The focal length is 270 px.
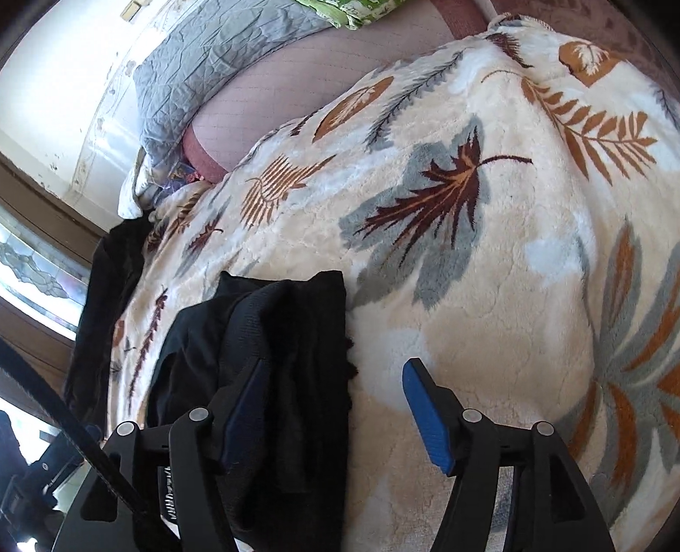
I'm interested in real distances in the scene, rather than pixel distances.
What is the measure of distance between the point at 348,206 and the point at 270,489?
0.211 m

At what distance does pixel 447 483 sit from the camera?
0.272 ft

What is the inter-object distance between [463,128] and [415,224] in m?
0.107

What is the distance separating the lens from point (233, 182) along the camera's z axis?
1.498 feet

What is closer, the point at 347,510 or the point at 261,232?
the point at 347,510

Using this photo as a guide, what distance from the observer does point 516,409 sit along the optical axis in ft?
0.270

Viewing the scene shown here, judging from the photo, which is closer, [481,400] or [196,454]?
[196,454]

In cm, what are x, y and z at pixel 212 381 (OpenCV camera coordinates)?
(-8.1, 6.7, 14.7)

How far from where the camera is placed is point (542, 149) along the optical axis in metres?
0.112

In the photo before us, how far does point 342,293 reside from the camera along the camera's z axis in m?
0.169

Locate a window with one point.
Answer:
(33,262)

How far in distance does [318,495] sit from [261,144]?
1.871ft

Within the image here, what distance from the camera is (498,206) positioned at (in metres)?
0.130

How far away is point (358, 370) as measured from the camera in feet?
0.466

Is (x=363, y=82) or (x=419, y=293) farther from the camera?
(x=363, y=82)

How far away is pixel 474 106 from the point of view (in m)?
0.175

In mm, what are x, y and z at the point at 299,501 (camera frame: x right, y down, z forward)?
(-19, 109, 95)

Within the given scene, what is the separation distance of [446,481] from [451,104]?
296 millimetres

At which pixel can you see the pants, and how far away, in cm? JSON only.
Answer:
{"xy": [286, 362], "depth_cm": 13.7}
